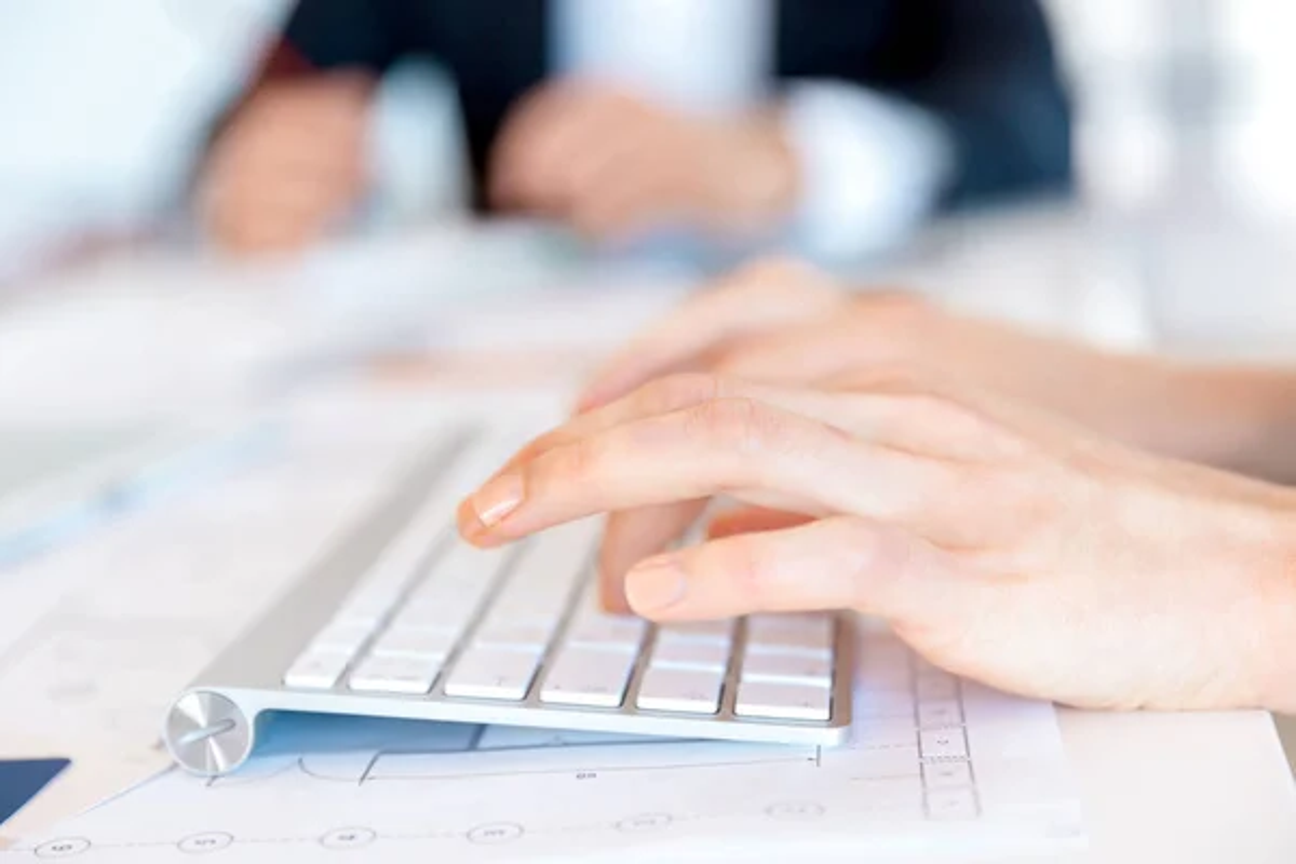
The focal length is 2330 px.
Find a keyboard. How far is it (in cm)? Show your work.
Location: (502, 638)
Edge pixels: (249, 631), (845, 657)
Apparent size = sqrt((845 - 249)**2 + (657 - 631)**2) = 597 px
Real size ~ 12.0 cm
Distance = focal length * real size / apparent size = 2330 * 12.0 / 597 = 46.8 cm
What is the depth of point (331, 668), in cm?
45.5
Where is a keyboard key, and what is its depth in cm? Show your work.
Location: (783, 700)
Edge pixels: (737, 698), (830, 703)
Apparent size = sqrt((830 - 737)**2 + (703 - 698)**2) = 93 px
Real size ~ 1.8 cm
Distance = focal length * real size / apparent size = 2330 * 1.8 / 93 = 45.1 cm
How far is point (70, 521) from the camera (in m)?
0.613
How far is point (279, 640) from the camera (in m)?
0.470
